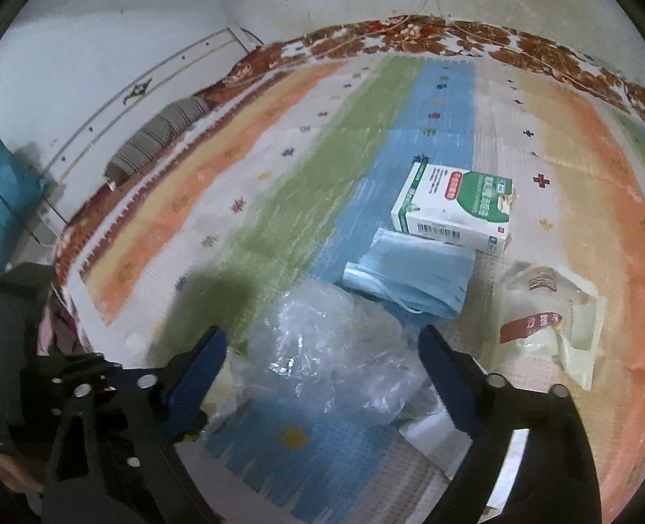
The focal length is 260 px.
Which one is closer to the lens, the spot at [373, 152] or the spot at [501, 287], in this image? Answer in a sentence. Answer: The spot at [501, 287] is closest.
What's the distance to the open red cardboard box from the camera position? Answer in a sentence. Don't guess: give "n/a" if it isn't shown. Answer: n/a
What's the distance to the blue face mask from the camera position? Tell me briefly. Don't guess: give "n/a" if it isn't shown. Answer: Roughly 19 cm from the viewpoint.
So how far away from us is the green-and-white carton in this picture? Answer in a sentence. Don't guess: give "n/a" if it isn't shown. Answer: I'd say 19 cm.
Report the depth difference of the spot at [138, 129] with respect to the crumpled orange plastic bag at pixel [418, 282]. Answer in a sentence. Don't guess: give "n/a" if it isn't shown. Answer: n/a
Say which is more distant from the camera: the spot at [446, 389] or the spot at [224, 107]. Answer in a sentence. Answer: It would be the spot at [224, 107].
